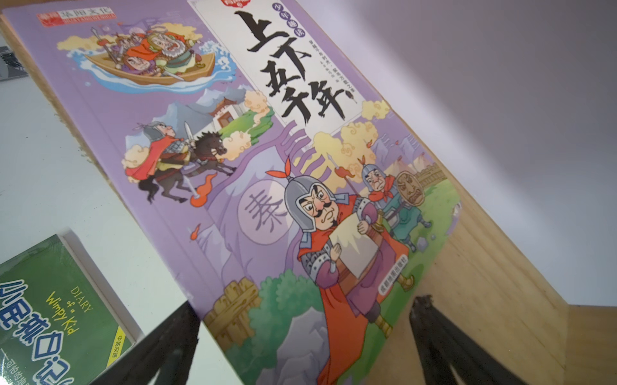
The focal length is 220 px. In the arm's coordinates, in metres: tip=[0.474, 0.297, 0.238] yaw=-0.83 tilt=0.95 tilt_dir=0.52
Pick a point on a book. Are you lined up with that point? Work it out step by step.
Book: at (247, 142)
Going straight down, the gripper lands at: (300, 311)
Offset right in the image ~ -0.034 m
Offset up in the image ~ 0.078 m
Image right, in the arm's axes = (cos(yaw), sin(yaw)) = (cos(-0.83), sin(-0.83)) = (0.675, -0.738)
Image up, in the arm's axes = (-sin(yaw), cos(yaw)) = (0.738, 0.675)
Move = offset right * image right + offset up * image up = -0.034 * (0.675, -0.738) + 0.078 * (0.738, 0.675) = (0.035, 0.078) m
New position = tip + move = (0.474, 0.297) + (0.035, 0.078) = (0.509, 0.375) m
Distance to move = sqrt(0.035**2 + 0.078**2) = 0.085 m
Lined up (within 0.02 m)? 0.085 >= 0.02, so no
